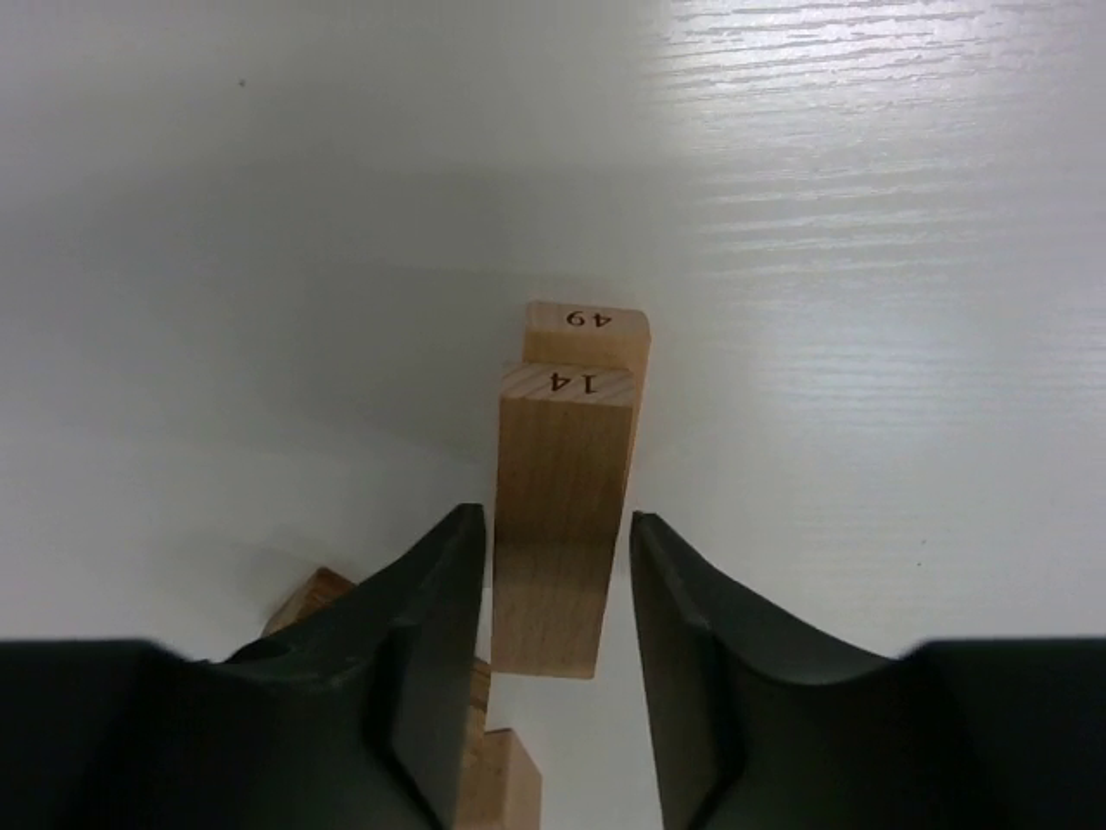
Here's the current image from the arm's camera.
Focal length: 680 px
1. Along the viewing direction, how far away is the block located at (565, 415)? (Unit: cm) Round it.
12 cm
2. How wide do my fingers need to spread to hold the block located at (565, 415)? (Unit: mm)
24 mm
